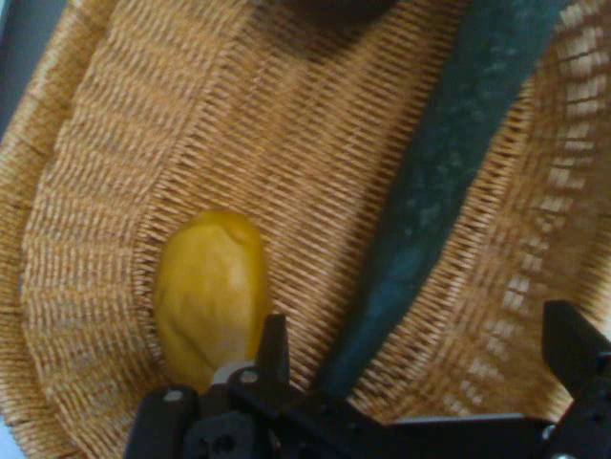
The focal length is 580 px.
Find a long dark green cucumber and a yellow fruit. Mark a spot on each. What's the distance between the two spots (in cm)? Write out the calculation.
Long dark green cucumber: at (448, 163), depth: about 25.2 cm
Yellow fruit: at (211, 288), depth: about 26.9 cm
Difference across the image: about 12.0 cm
Depth difference = 26.9 - 25.2 = 1.7 cm
Total distance = sqrt(difference across the image^2 + depth difference^2) = sqrt(12.0^2 + 1.7^2) = 12.1 cm
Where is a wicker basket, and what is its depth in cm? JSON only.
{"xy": [86, 316], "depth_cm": 29.5}
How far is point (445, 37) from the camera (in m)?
0.309
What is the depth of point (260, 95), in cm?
31.9
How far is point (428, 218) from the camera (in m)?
0.256
